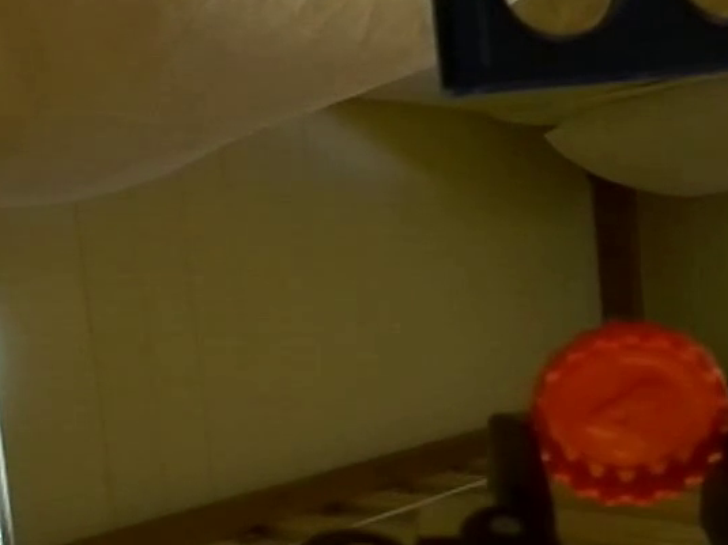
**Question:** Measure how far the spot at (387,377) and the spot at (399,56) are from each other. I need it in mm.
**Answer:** around 1236mm

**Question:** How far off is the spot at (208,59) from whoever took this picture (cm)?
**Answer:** around 52.6cm

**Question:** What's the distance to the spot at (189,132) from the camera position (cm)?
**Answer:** around 59.2cm

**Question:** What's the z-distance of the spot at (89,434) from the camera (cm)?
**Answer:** around 141.0cm

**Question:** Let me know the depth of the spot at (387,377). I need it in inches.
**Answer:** around 70.0in

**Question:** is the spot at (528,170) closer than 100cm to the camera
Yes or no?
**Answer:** no

